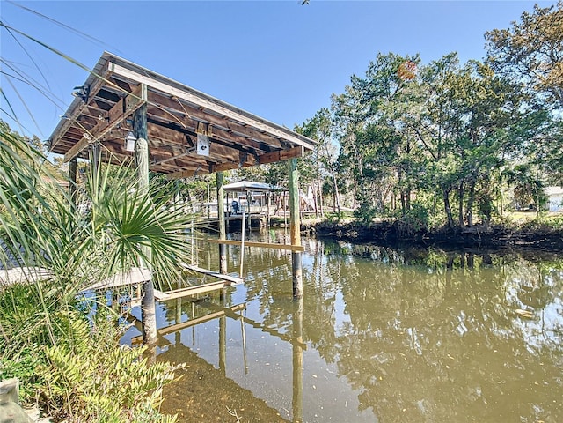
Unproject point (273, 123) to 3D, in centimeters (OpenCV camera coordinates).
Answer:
(-18, -185, 575)

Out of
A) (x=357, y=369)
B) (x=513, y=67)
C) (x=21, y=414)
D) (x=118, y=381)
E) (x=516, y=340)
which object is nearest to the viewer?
(x=21, y=414)

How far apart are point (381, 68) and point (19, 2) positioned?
24858 mm

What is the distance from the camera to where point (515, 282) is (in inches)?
308

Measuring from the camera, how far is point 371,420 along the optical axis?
285 centimetres

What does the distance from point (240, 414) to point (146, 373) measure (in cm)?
121

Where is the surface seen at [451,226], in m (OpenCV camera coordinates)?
(9.62, 0.87, 15.33)

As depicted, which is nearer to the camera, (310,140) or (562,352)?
(562,352)

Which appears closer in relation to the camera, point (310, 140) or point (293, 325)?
point (293, 325)

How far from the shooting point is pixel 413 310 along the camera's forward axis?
6.00 meters

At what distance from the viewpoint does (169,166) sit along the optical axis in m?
8.37

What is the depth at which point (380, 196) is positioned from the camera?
1952 cm

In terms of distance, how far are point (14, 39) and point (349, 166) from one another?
71.3 feet

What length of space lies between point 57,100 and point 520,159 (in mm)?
17475

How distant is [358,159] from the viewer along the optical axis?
2016 cm

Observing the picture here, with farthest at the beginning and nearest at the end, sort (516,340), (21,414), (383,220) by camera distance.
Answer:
1. (383,220)
2. (516,340)
3. (21,414)

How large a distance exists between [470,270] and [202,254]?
470 inches

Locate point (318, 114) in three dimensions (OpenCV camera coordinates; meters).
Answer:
(2.96, -7.88, 21.98)

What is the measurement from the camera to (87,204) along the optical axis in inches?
104

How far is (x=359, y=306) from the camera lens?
6316mm

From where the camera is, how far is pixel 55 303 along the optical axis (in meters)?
2.21

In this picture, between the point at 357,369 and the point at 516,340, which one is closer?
the point at 357,369

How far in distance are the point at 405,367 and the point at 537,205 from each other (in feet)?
48.0
